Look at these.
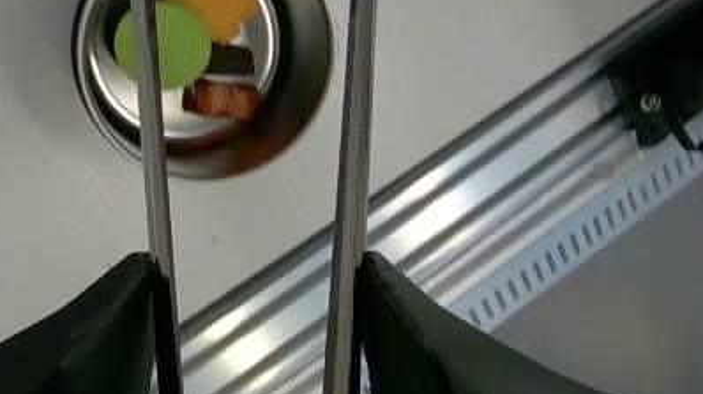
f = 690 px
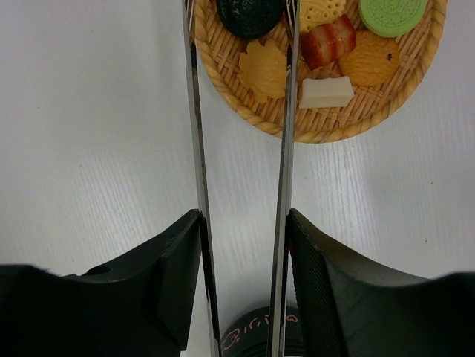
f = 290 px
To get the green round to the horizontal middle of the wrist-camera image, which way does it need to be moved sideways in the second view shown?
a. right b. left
b
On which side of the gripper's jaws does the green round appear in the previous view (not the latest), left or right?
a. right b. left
b
